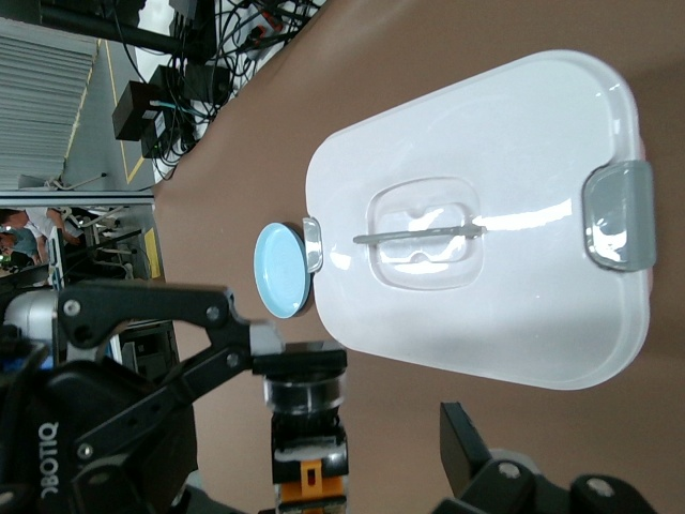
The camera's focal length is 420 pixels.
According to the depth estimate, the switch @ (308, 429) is 15.7 cm from the camera.
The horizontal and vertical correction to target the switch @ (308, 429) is 0.3 cm left and 0.5 cm down.
